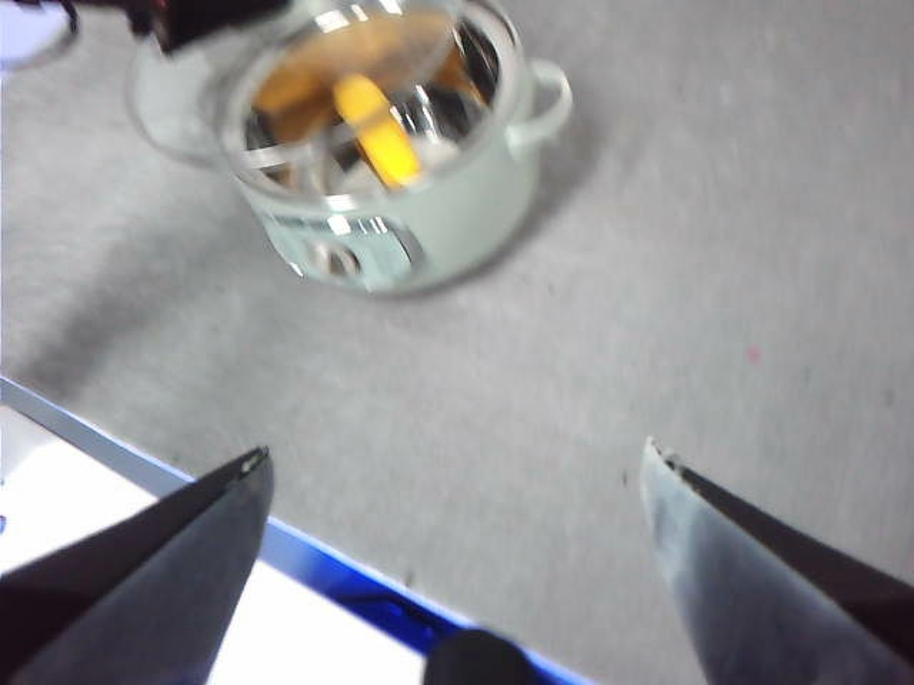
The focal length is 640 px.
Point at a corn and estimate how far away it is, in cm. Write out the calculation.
Pixel: (376, 133)
Edges: (357, 140), (399, 116)
Apparent size = √((399 - 357)² + (140 - 116)²) = 48 px
Real size ≈ 4.0 cm
Depth = focal length × real size / apparent size = 640 × 4.0 / 48 = 53.3 cm
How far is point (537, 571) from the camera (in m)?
0.426
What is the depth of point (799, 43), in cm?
59.2
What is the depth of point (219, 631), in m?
0.108
